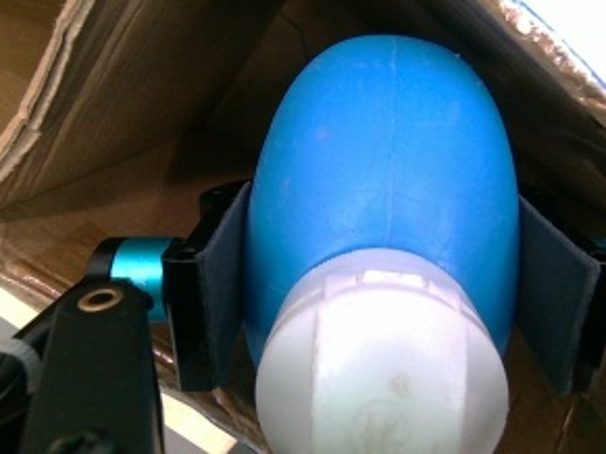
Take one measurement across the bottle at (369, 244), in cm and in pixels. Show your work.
Physical size ≈ 5.3 cm
Edge pixels: (246, 244), (517, 244)
Size in pixels = 517 - 246 = 271 px
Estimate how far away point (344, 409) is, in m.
0.057
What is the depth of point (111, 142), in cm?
13.0
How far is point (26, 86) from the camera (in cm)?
15.0
